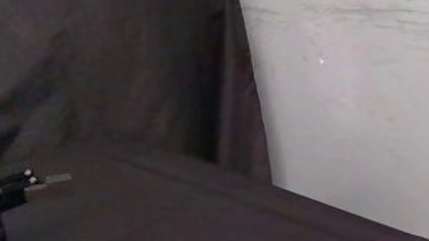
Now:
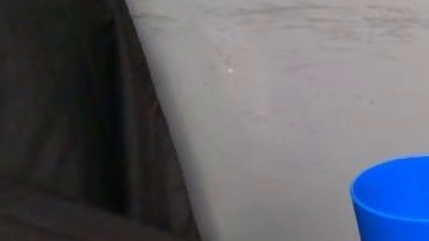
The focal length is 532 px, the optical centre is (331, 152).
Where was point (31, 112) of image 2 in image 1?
[153, 81]
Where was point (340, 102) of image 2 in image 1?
[419, 96]
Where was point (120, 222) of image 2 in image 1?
[231, 175]
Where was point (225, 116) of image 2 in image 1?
[311, 101]
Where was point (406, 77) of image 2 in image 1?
out of view
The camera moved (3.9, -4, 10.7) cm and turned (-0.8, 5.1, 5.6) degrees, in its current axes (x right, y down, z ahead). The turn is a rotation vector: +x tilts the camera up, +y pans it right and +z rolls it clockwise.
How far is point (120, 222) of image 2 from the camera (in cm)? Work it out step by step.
In image 1: (231, 175)
Lens distortion: small
Without the rotation = (231, 175) rotated by (0.8, -5.1, -5.6) degrees = (184, 180)
Shift in x = 184 − 120 = 64 px
Pixels from centre = 184 − 331 = -147 px
Depth = (focal length × move right − pixels from centre × move ahead) ÷ shift = (532 × 3.9 − (-147) × 10.7) ÷ 64 = (2074.8 − (-1572.9)) ÷ 64 = 3647.7 ÷ 64 = 57.0 cm
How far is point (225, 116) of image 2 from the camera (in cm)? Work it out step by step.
In image 1: (311, 101)
Lens distortion: small
Without the rotation = (311, 101) rotated by (0.8, -5.1, -5.6) degrees = (258, 98)
Shift in x = 258 − 225 = 33 px
Pixels from centre = 258 − 331 = -73 px
Depth = (focal length × move right − pixels from centre × move ahead) ÷ shift = (532 × 3.9 − (-73) × 10.7) ÷ 33 = (2074.8 − (-781.1)) ÷ 33 = 2855.9 ÷ 33 = 86.5 cm
